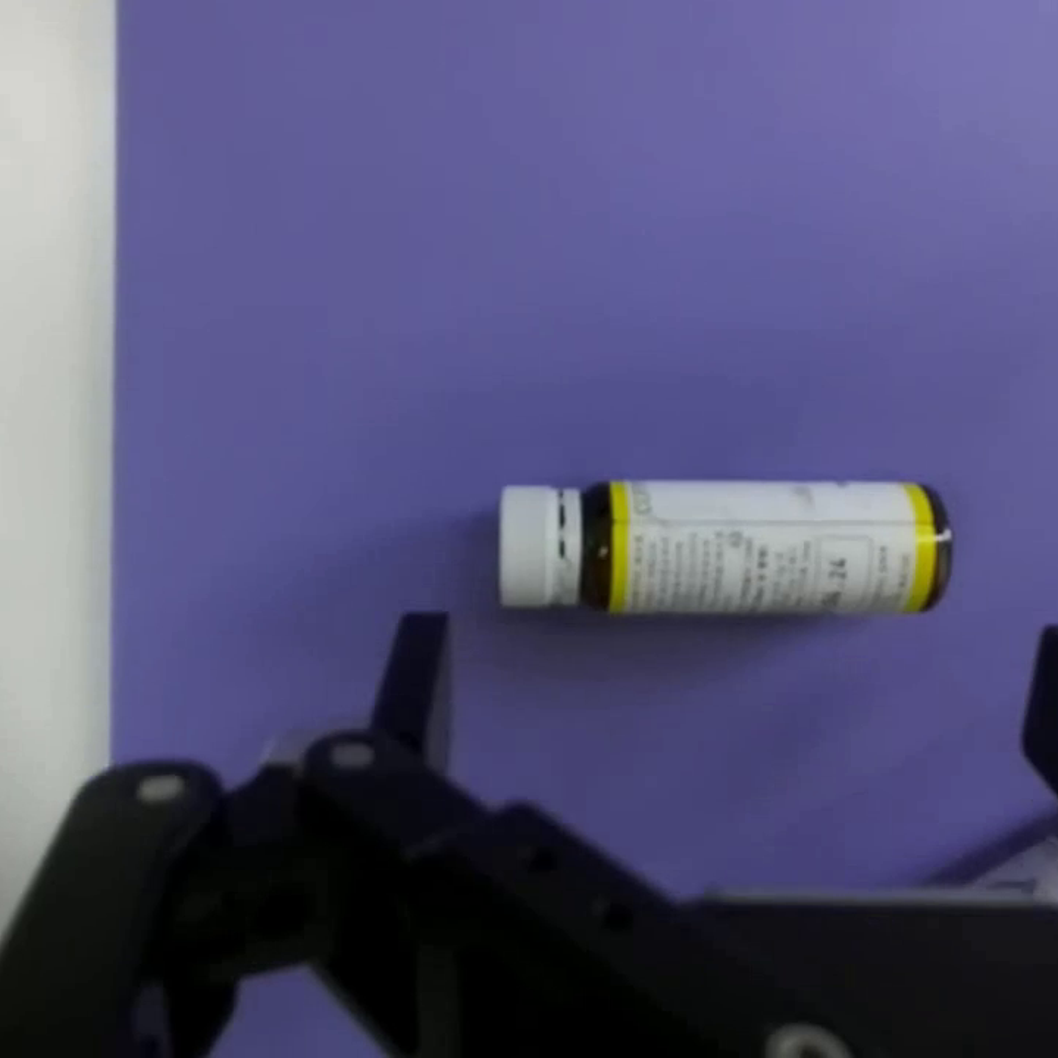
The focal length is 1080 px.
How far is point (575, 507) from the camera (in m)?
0.192
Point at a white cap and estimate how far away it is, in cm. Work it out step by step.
Pixel: (542, 545)
Opposite edges: (540, 487), (540, 606)
Size in the image = 606 - 487 = 119 px
Actual size ≈ 2.1 cm
Distance = focal length × actual size / size in the image = 1080 × 2.1 / 119 = 19.1 cm
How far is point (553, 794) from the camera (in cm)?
22.9
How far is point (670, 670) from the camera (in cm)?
22.2
